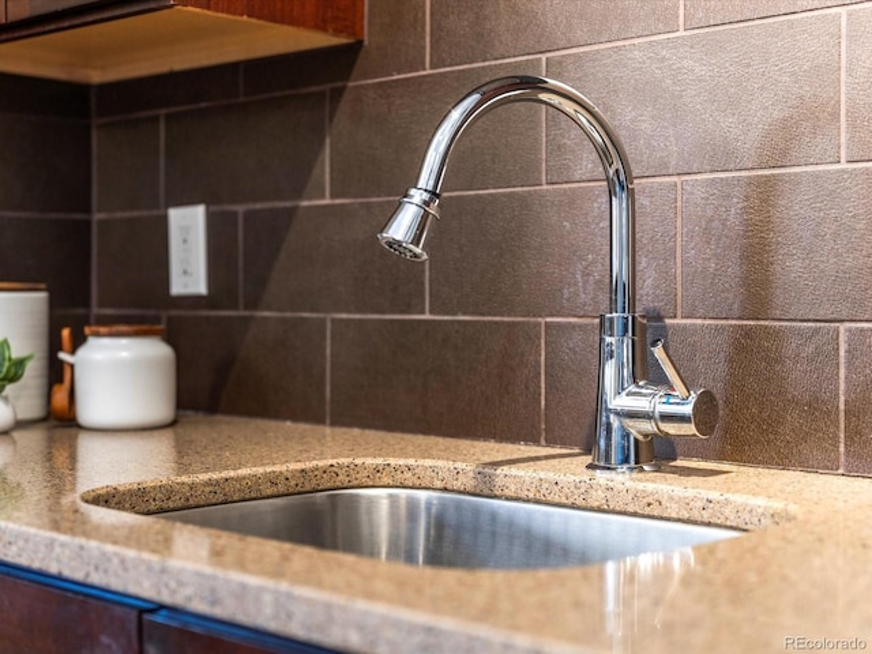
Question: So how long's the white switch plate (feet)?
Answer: Roughly 0.4 feet

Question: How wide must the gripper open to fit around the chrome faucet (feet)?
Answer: Roughly 0.7 feet

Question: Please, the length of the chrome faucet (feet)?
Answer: Roughly 1.2 feet

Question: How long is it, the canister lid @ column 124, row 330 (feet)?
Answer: Roughly 0.3 feet

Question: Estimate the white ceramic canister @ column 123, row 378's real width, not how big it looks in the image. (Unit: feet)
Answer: Roughly 0.4 feet

